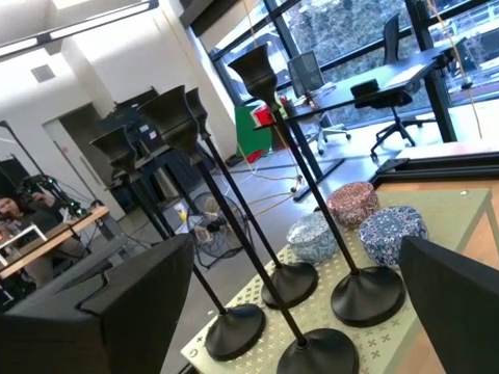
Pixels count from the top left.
Operator check: the pink-purple patterned puck left or right of TCP? Answer: right
In the approach direction, what's the distance between the fingertips and the pink-purple patterned puck? Answer: ~28.8 cm
